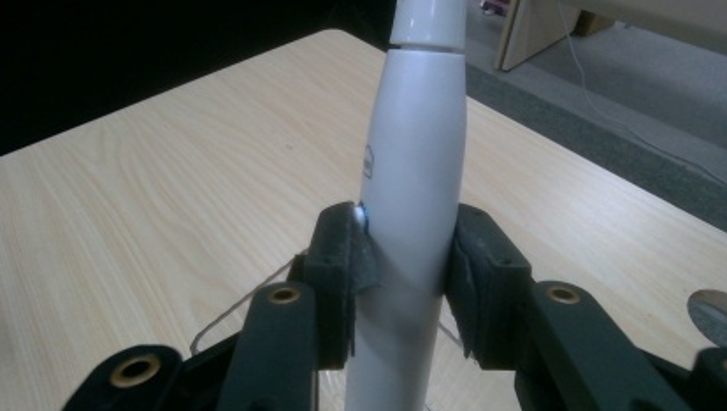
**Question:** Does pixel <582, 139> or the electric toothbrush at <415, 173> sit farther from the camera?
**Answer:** Pixel <582, 139>, by depth.

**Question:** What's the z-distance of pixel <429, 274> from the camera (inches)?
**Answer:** Around 3.5 inches.

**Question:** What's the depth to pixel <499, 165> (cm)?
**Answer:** The camera is 36.6 centimeters from pixel <499, 165>.

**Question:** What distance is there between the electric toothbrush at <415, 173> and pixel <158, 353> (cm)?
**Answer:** Just about 5.8 centimeters.

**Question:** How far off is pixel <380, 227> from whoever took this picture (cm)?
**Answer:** 8.9 centimeters, roughly.

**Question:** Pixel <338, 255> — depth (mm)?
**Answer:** Close to 75 millimeters.

